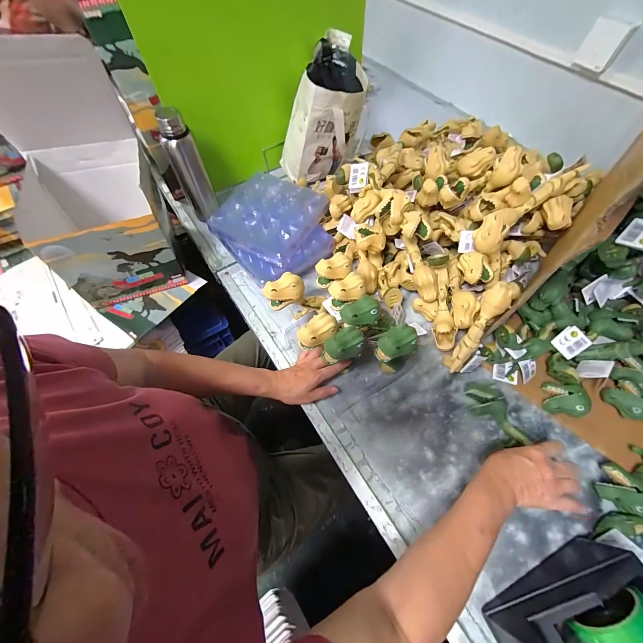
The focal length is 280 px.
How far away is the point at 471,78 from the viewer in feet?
3.505

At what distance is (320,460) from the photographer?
0.609 m

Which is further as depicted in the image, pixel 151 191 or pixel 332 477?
pixel 151 191

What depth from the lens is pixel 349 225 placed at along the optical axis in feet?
2.296

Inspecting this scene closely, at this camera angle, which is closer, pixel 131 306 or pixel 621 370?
pixel 621 370

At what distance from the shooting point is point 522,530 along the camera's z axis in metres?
0.465

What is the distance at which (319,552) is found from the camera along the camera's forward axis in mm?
906

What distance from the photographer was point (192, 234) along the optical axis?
80.1cm

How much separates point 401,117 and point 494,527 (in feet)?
4.698

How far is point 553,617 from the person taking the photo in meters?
0.358

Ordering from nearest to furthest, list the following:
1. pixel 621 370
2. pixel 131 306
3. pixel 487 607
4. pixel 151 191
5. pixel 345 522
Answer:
pixel 487 607
pixel 621 370
pixel 131 306
pixel 151 191
pixel 345 522

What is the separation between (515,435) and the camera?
51.8 cm

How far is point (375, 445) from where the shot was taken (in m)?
0.528

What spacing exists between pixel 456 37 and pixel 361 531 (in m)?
1.733

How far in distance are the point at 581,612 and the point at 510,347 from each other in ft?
1.237

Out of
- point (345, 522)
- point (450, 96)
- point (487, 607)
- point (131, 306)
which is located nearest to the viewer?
point (487, 607)

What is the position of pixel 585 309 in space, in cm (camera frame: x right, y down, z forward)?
(55.6, -2.6, 59.6)

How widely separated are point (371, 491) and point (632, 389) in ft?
1.705

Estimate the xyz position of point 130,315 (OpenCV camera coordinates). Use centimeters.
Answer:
(-44.1, -1.4, 65.5)

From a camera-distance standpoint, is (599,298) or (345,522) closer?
(599,298)

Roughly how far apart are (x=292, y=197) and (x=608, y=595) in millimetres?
852

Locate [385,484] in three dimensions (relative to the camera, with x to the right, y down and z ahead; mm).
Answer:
(113, 285, 496)

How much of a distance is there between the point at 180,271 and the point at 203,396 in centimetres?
35.0
